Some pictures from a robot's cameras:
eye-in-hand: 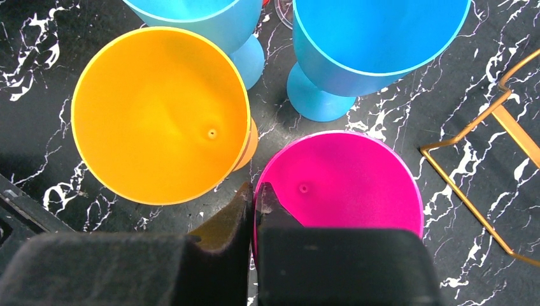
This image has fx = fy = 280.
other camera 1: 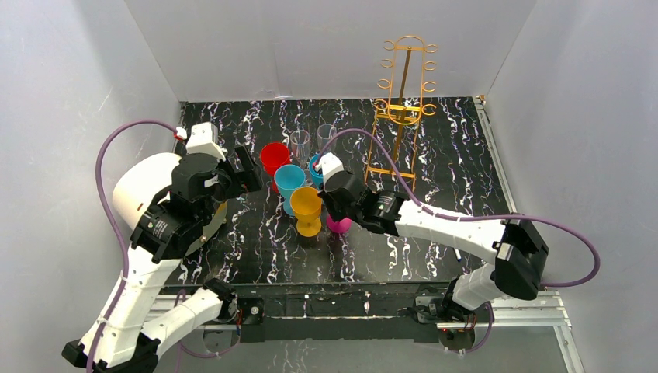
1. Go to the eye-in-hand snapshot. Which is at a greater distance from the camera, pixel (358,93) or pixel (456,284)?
pixel (456,284)
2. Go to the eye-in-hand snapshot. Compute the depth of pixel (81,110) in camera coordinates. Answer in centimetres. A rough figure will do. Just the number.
13
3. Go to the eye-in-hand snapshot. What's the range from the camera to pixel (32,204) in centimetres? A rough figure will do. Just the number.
29
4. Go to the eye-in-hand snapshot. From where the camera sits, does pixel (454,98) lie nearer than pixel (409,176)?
Nope.
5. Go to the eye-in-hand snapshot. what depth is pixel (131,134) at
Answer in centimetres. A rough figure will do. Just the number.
16
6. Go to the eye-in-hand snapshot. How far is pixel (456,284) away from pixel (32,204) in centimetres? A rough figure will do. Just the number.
46
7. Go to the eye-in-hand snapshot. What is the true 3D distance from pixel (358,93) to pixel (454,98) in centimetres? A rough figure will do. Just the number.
20
